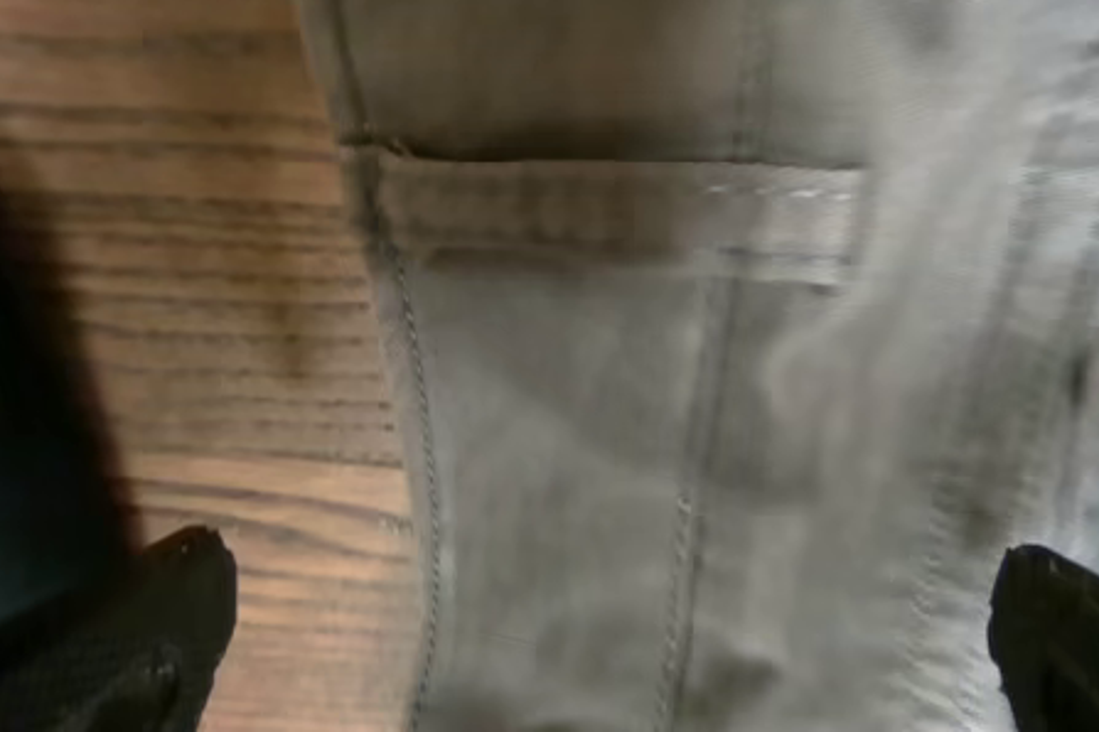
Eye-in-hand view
The grey cloth at pixel (1043, 47) from the welt pocket at pixel (731, 219), distance? In cm, please.
4.2
How wide is the welt pocket at pixel (731, 219), for grasping purposes? In cm, please.
1.3
